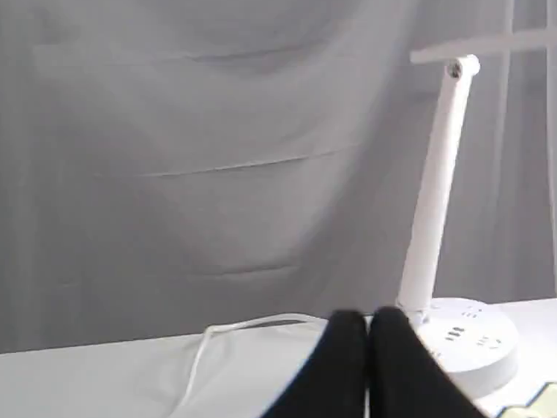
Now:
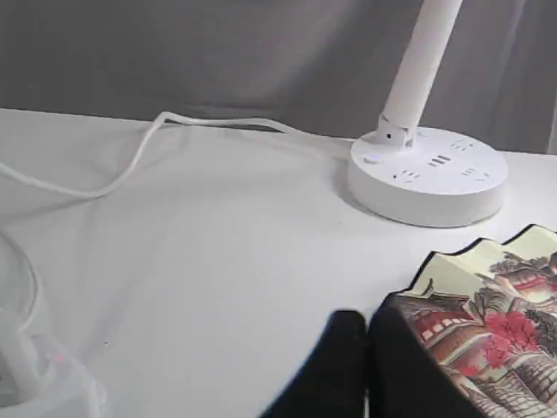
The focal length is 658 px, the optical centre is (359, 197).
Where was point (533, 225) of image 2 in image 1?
[549, 384]
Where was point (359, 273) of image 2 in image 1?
out of view
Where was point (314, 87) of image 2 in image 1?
[326, 239]
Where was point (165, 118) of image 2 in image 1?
[212, 332]
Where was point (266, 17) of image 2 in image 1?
[273, 186]
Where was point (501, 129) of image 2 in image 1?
[507, 247]
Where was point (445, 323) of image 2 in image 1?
out of view
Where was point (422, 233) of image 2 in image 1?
hidden
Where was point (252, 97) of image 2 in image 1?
[271, 259]
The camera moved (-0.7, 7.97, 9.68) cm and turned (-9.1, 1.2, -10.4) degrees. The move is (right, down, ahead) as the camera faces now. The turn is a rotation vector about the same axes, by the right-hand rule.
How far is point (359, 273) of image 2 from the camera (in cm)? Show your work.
Match in image 1: out of view, so can't triangulate
Depth by eye ≈ 49.1 cm
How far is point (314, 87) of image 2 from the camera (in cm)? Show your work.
Match in image 1: (326, 239)
Lens distortion: small
Without the rotation = (326, 239) rotated by (9.1, -1.2, 10.4) degrees = (315, 127)
Shift in y = 127 - 87 = 40 px
Pixels from centre = 127 - 197 = -70 px
Depth = (focal length × move down - pixels from centre × move ahead) / shift = (658 × 7.97 - (-70) × 9.68) / 40 = (5244.26 - (-677.6)) / 40 = 5921.86 / 40 = 148.0 cm
